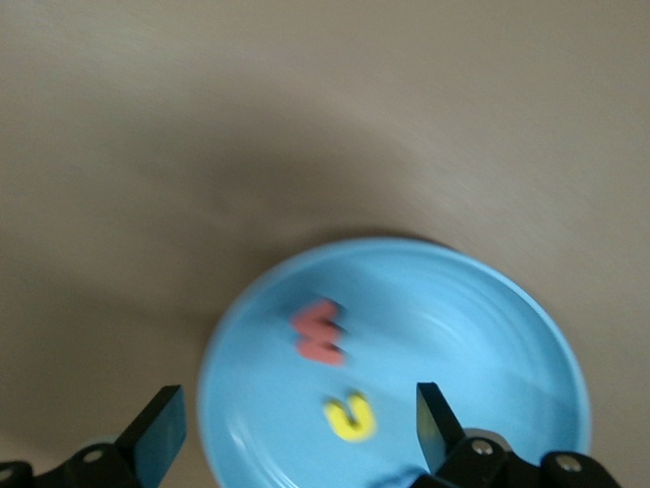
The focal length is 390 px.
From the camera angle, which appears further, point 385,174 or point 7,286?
point 7,286

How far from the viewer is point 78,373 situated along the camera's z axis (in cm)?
24.3

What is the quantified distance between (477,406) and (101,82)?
27.2 cm

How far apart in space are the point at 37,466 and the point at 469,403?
28.0cm

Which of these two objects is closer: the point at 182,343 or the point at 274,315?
the point at 274,315

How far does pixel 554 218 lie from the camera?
0.656 ft

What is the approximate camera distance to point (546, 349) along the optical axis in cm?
19.4

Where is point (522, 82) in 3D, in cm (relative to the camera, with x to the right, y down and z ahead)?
(9.6, -8.0, 19.1)

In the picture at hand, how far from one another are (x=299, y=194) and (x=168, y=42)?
0.10m

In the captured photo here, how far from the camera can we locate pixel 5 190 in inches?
8.96

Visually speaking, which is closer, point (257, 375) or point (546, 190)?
point (546, 190)

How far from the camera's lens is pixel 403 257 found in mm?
196

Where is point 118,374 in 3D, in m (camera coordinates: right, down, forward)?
(-0.129, 0.080, 0.241)

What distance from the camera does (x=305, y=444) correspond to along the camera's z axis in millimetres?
229

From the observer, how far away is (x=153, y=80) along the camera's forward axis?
209 mm

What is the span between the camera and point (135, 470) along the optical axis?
11.0cm

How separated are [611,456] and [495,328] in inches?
4.09
